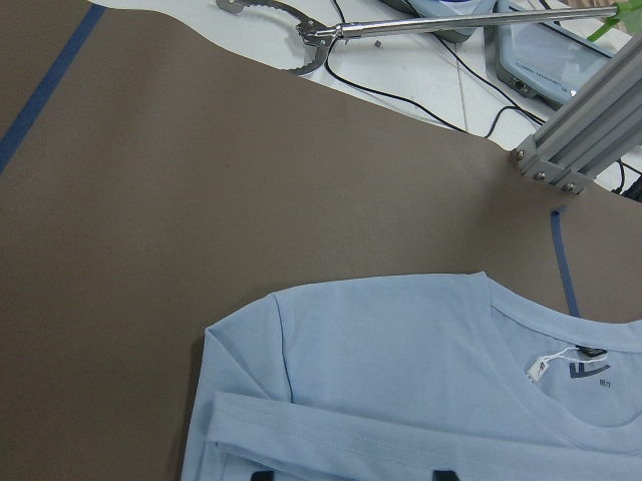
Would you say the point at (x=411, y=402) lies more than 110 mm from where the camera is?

Yes

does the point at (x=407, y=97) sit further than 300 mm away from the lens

Yes

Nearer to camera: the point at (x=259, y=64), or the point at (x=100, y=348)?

The point at (x=100, y=348)

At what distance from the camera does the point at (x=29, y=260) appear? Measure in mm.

236 mm

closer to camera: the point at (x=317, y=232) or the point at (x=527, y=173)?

The point at (x=317, y=232)

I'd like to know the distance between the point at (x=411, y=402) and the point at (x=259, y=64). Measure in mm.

278 mm

